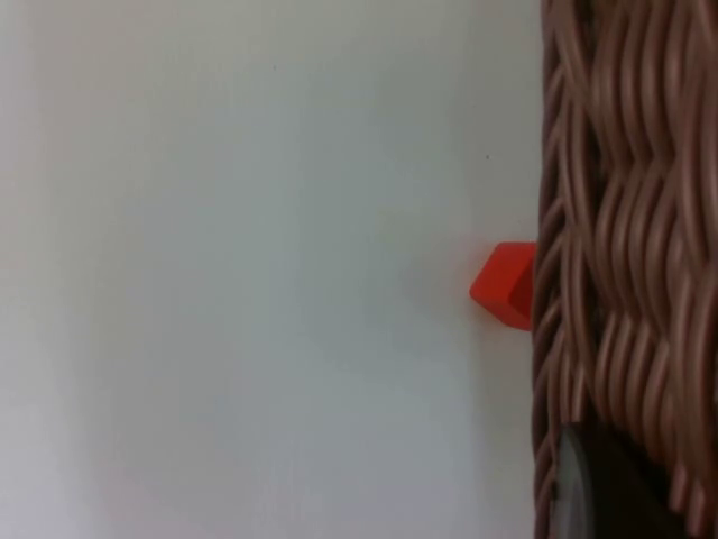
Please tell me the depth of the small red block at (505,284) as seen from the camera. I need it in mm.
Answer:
Roughly 300 mm.
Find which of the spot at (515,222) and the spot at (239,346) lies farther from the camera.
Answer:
Probably the spot at (515,222).
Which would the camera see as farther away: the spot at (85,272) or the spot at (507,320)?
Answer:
That's the spot at (507,320).
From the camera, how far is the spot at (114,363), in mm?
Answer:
The depth is 259 mm.
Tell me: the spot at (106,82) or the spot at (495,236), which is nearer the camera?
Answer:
The spot at (106,82) is the nearer one.
